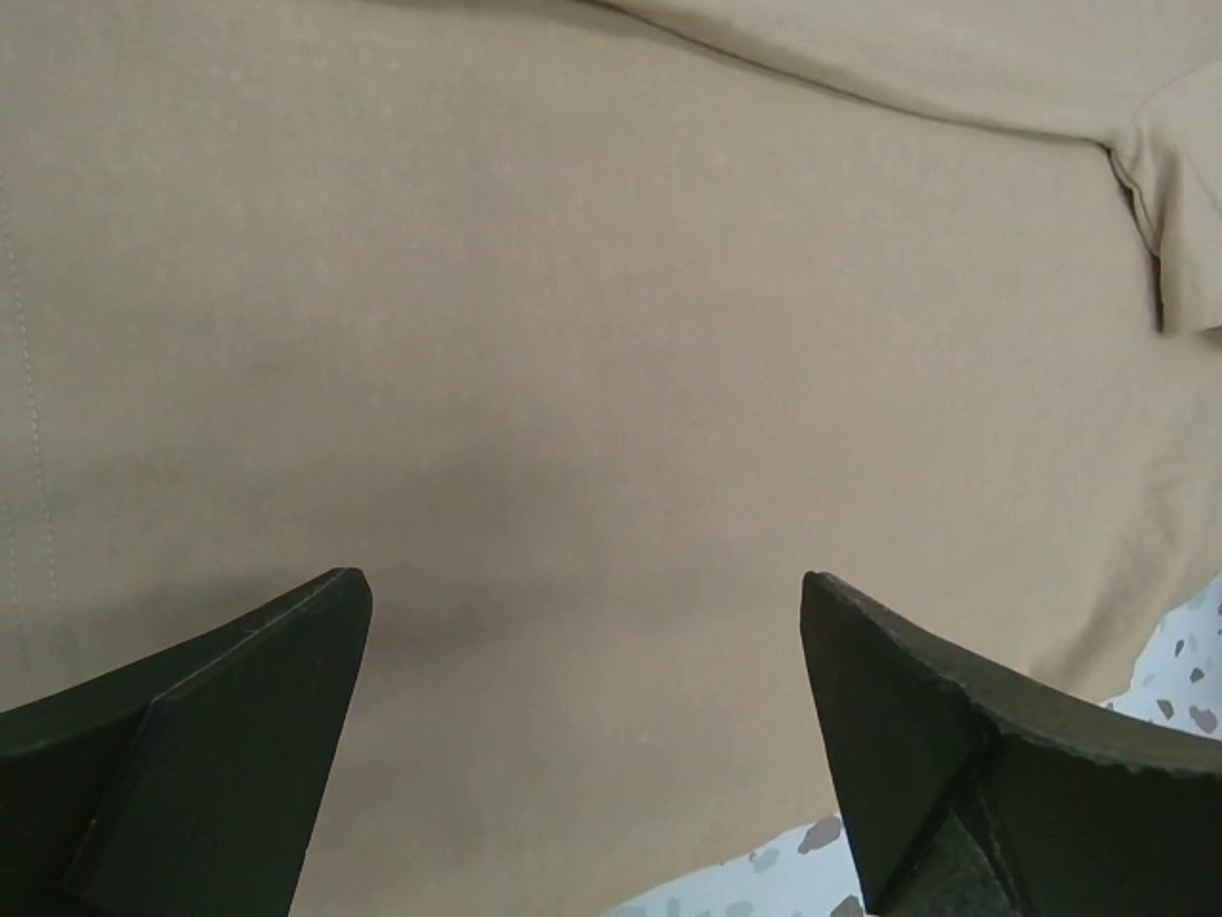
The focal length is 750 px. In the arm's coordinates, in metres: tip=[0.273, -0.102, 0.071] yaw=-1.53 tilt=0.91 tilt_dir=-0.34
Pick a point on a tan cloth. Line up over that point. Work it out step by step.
Tan cloth: at (531, 314)
Where the gripper would land: (491, 549)
Offset right in the picture ≈ 0.011 m
Offset up in the picture ≈ 0.065 m
Picture right, in the arm's axes = (cos(yaw), sin(yaw)) = (cos(-1.53), sin(-1.53)) = (0.041, -0.999)
Picture up, in the arm's axes = (-sin(yaw), cos(yaw)) = (0.999, 0.041)
Move = offset right × picture right + offset up × picture up = 0.011 × (0.041, -0.999) + 0.065 × (0.999, 0.041) = (0.065, -0.008) m
Target = tip + move = (0.273, -0.102) + (0.065, -0.008) = (0.338, -0.110) m
Length of the move = √(0.065² + (-0.008)²) = 0.065 m
Lined up to begin with (within 0.02 m)? 0.065 ≥ 0.02, so no
